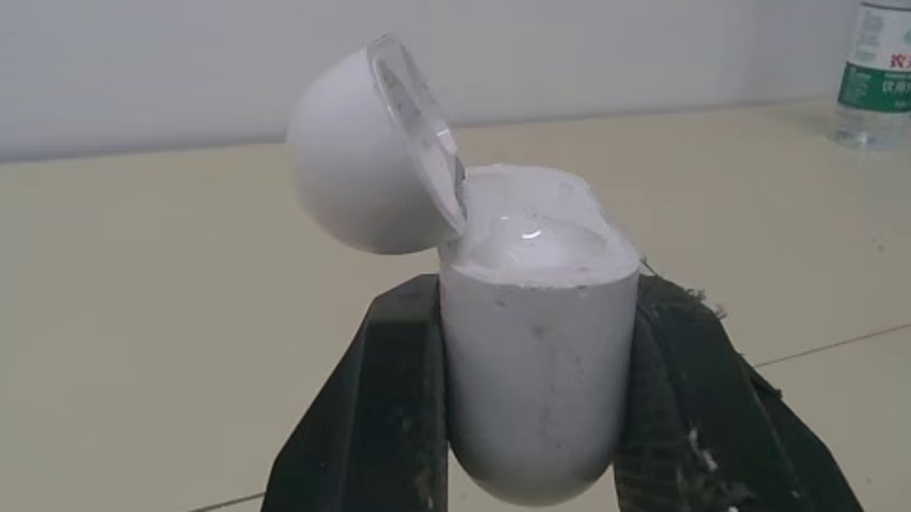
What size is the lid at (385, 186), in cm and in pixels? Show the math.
Real size ≈ 2.0 cm
Opposite edges: (328, 72), (417, 249)
Apparent size = √((417 − 328)² + (249 − 72)²) = 198 px
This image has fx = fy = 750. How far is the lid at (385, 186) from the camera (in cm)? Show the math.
Distance from the camera = focal length × real size / apparent size = 750 × 2.0 / 198 = 7.6 cm
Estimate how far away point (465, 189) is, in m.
0.087
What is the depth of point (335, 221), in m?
0.076
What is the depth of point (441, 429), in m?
0.067
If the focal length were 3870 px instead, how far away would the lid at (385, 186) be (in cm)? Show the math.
Distance from the camera = focal length × real size / apparent size = 3870 × 2.0 / 198 = 39.1 cm
